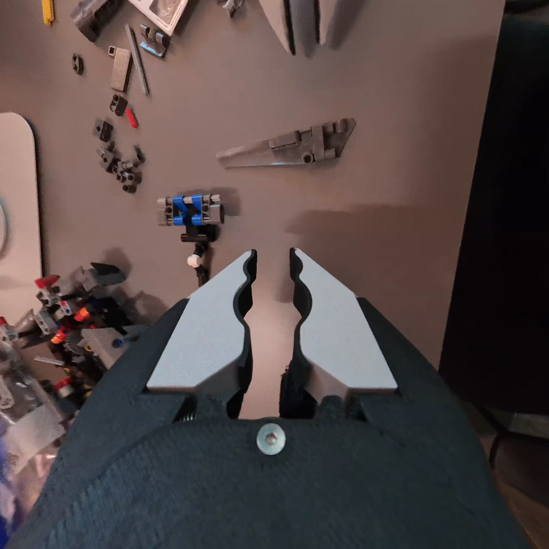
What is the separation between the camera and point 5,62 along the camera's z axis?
23.4 cm

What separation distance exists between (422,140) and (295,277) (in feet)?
0.43

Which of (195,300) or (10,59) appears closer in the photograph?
(195,300)

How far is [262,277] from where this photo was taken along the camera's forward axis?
0.643 feet

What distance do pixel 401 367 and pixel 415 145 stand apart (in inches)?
6.25

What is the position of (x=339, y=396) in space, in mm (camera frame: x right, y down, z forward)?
(17, 33, 63)

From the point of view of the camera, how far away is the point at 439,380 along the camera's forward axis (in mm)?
65

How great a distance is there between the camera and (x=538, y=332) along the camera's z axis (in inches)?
9.43

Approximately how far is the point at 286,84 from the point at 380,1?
7.5cm

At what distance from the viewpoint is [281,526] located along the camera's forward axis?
0.04m

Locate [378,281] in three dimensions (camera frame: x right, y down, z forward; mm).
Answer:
(76, 5, 175)

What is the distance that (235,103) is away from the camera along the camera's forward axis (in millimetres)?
186

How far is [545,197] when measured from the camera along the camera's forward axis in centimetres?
19.2

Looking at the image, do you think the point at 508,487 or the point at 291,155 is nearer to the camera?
the point at 291,155

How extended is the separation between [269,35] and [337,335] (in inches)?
8.68

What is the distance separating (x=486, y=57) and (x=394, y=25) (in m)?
0.06

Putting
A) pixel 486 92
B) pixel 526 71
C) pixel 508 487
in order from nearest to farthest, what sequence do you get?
pixel 486 92, pixel 526 71, pixel 508 487

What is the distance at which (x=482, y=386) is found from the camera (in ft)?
0.92

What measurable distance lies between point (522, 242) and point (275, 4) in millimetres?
260

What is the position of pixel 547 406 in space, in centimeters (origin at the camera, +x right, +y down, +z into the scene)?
(31.8, 15.4, 27.5)

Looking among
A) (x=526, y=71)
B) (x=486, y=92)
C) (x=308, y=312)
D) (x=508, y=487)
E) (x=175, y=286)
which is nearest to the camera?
(x=308, y=312)

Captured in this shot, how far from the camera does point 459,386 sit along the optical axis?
29.1 cm

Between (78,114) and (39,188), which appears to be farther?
(39,188)
